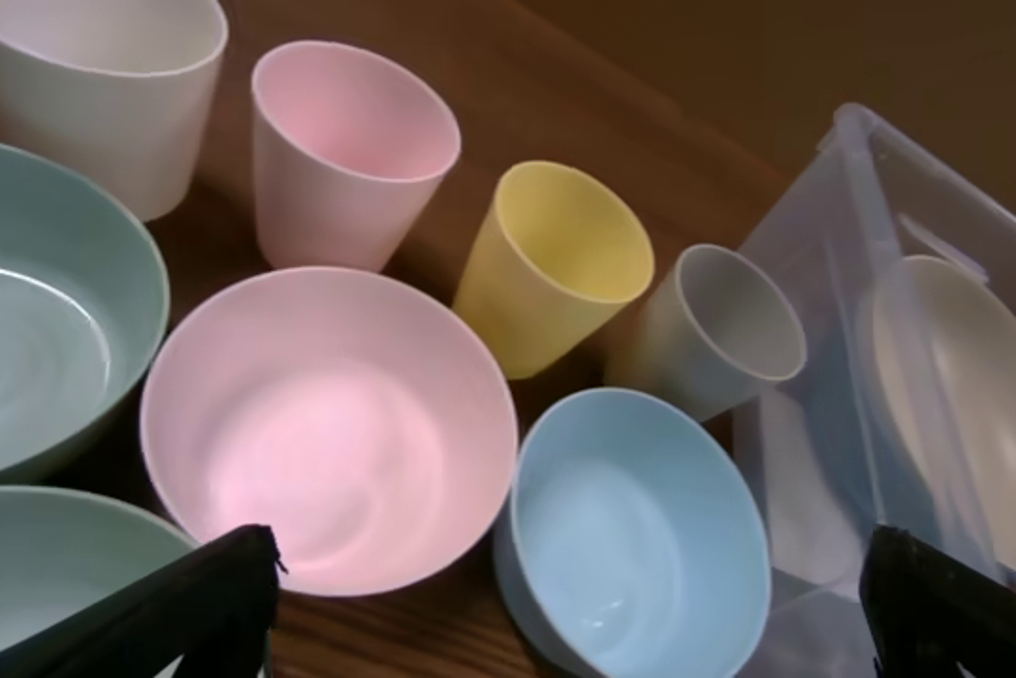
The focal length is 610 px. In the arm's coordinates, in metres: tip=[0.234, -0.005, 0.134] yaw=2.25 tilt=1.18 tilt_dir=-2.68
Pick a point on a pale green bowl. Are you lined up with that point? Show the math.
Pale green bowl: at (68, 272)
Spot straight below the gripper: below the image
Offset right in the image ≈ -0.133 m
Offset up in the image ≈ 0.123 m
Image right, in the arm's axes = (cos(yaw), sin(yaw)) = (cos(2.25), sin(2.25)) = (-0.628, 0.778)
Image up, in the arm's axes = (-sin(yaw), cos(yaw)) = (-0.778, -0.628)
Move = offset right × image right + offset up × image up = -0.133 × (-0.628, 0.778) + 0.123 × (-0.778, -0.628) = (-0.012, -0.181) m
Target = tip + move = (0.234, -0.005) + (-0.012, -0.181) = (0.222, -0.186) m
Length of the move = √((-0.012)² + (-0.181)²) = 0.181 m
Lined up (within 0.02 m)? 0.181 ≥ 0.02, so no
